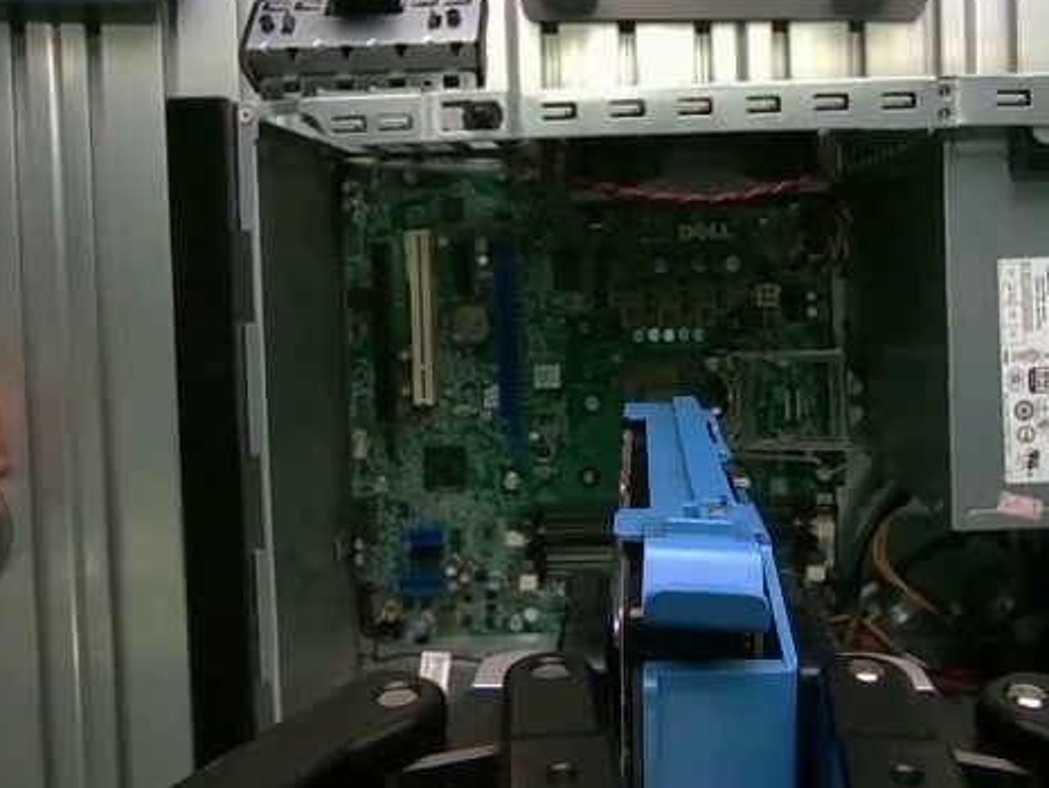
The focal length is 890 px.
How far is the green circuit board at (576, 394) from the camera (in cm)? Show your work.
Real size: about 24.5 cm
Edges: (352, 404), (847, 384)
Apparent size = sqrt((847 - 352)^2 + (404 - 384)^2) = 495 px
Depth = focal length * real size / apparent size = 890 * 24.5 / 495 = 44.1 cm
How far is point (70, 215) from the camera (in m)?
0.464
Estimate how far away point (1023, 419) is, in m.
0.305
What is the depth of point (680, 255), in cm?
44.4
